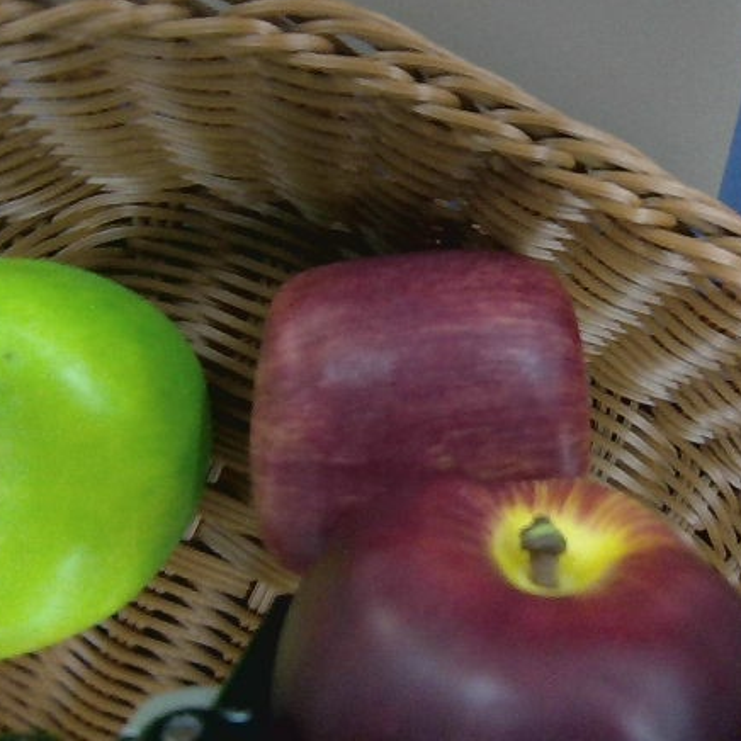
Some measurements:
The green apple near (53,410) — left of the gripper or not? yes
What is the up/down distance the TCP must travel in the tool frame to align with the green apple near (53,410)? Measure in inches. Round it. up: 2 inches
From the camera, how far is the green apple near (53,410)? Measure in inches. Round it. 6 inches
